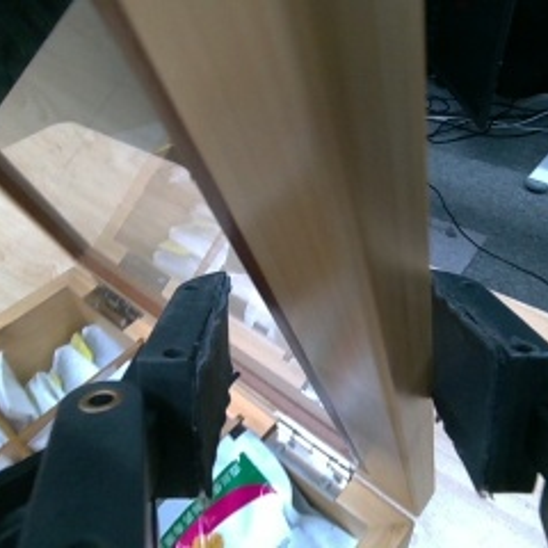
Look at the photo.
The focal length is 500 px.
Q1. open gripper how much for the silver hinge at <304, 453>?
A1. 1.5 centimetres

